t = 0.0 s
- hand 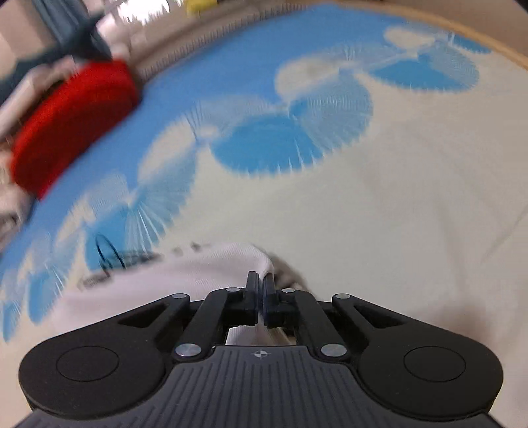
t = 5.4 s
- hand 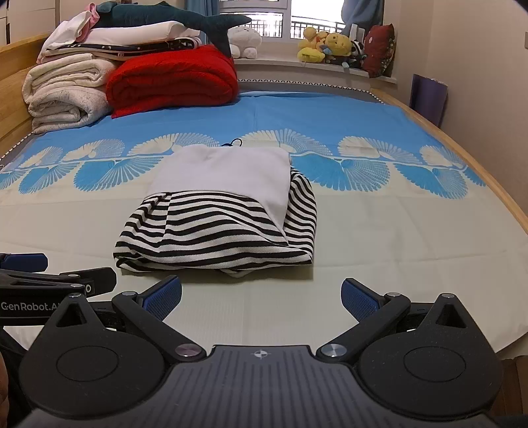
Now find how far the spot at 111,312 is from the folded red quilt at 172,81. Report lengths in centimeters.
That's roughly 98.1 cm.

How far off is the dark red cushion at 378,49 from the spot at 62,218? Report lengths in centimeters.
Around 165.2 cm.

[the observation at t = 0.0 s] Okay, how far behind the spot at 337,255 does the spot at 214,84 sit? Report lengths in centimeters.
by 31.4 cm

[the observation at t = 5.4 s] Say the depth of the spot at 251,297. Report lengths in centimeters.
The camera is 30.2 cm from the spot at 251,297.

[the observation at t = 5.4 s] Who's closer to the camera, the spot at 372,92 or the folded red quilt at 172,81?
The folded red quilt at 172,81, by the look of it.

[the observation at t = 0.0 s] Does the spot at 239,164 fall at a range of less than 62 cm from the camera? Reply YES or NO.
YES

